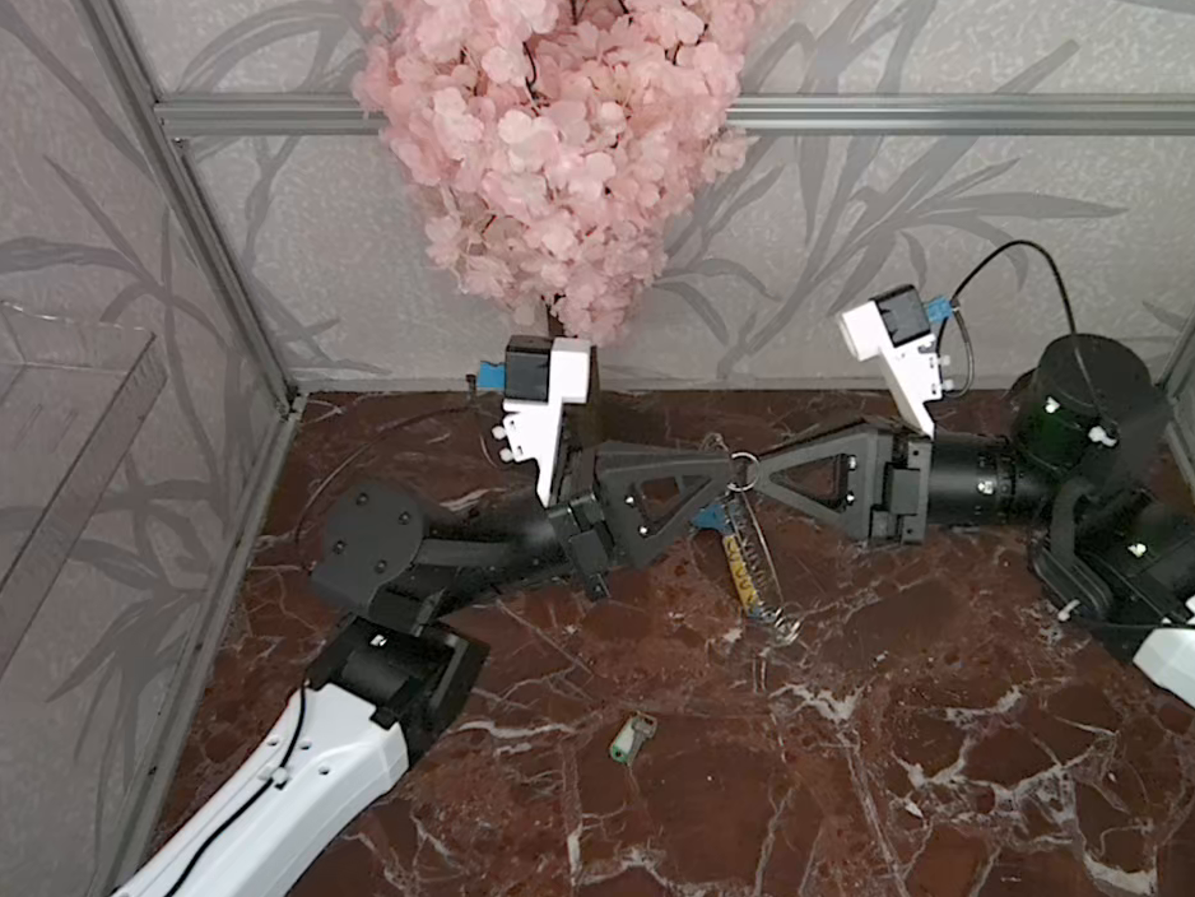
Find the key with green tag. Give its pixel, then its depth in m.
(636, 730), 0.928 m
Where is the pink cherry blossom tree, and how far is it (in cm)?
(553, 88), 76.3 cm
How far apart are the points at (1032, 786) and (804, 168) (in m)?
0.682
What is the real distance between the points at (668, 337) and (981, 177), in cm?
42.1
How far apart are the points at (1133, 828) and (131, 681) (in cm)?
99.4
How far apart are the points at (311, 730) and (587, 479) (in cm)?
19.9
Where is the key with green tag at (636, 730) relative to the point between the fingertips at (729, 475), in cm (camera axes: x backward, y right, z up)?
-37.2, -7.6, -25.6
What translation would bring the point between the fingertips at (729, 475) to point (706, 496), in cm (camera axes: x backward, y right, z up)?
0.1, -1.4, -1.2
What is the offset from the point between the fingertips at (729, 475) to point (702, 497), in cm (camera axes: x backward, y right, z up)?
0.1, -1.6, -1.3
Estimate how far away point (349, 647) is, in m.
0.545
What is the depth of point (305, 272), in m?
1.129
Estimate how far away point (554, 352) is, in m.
0.515
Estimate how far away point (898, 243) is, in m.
1.117
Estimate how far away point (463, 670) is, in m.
0.550
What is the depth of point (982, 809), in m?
0.883
